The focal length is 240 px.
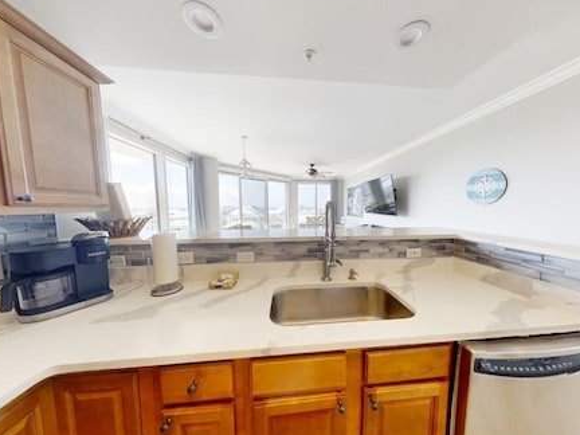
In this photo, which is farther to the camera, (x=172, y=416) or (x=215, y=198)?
(x=215, y=198)

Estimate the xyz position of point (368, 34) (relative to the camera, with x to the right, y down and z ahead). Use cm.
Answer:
(42, -96, 127)

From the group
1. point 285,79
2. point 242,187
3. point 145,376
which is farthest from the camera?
point 242,187

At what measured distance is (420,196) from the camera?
3.82m

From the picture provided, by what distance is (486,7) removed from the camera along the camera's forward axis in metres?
1.07

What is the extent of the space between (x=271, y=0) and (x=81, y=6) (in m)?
0.87

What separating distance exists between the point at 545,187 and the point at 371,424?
8.25 ft

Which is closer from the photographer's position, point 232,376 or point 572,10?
point 232,376

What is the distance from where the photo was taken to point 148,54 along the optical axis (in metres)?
1.49

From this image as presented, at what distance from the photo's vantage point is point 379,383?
2.74 ft

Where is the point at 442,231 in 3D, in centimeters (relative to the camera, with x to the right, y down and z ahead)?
(103, 10, 157)

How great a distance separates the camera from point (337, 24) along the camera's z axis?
1220 mm

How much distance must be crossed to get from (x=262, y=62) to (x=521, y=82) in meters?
2.24

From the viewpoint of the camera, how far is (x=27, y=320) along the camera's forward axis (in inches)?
37.2

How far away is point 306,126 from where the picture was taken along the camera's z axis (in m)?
3.26

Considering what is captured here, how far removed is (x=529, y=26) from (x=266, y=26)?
1336 millimetres

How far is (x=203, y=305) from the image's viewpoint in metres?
1.08

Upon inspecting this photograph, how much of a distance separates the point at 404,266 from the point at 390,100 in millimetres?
1760

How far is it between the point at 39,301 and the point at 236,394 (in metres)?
0.85

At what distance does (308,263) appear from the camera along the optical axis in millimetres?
1439

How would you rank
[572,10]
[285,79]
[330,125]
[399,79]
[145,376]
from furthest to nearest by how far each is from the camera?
[330,125] → [285,79] → [399,79] → [572,10] → [145,376]

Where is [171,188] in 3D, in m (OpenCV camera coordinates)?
(-1.94, -0.47, 4.16)

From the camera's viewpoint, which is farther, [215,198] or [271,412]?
[215,198]
